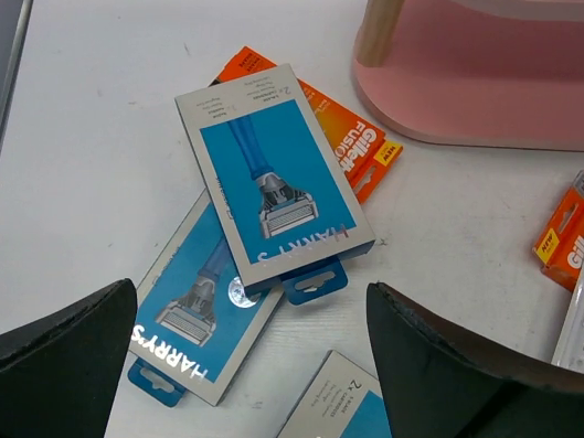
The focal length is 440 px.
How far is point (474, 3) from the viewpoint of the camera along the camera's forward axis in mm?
277

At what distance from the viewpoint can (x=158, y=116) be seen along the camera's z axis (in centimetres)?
45.8

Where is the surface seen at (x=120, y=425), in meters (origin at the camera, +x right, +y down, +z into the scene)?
(-0.150, 0.181, 0.363)

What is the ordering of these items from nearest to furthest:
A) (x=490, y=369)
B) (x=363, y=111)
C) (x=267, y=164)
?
(x=490, y=369) < (x=267, y=164) < (x=363, y=111)

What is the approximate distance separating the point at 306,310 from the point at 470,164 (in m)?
0.218

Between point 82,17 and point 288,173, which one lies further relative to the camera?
point 82,17

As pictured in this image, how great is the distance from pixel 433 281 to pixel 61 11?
0.511m

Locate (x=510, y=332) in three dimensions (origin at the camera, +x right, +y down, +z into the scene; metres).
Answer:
(0.194, 0.101, 0.390)

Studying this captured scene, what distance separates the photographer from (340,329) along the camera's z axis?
391 millimetres

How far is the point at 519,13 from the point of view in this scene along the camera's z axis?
274mm

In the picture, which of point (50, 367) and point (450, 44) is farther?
point (450, 44)

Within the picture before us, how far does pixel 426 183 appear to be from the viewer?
17.13 inches

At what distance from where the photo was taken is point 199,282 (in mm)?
369

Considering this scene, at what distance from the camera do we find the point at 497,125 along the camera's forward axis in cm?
42.7

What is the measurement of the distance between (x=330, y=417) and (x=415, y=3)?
41.4cm

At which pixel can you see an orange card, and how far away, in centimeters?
(356, 140), 42.4 centimeters

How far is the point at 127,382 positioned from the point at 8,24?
45.9 centimetres

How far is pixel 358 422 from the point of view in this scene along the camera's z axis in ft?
1.104
